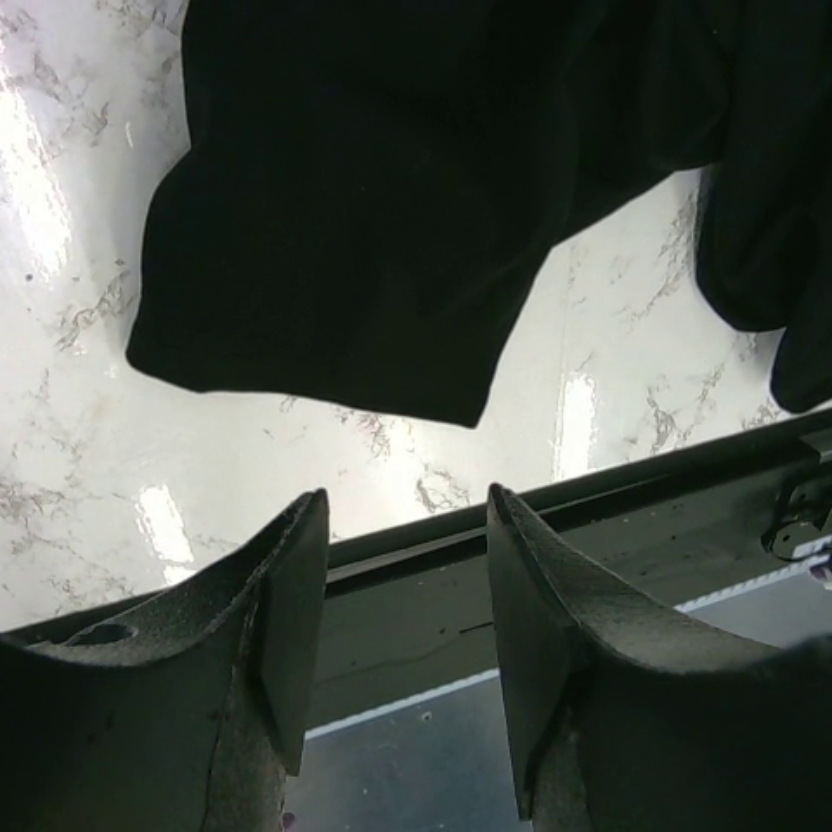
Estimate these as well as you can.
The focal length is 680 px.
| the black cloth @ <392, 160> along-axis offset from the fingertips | 11.8cm |
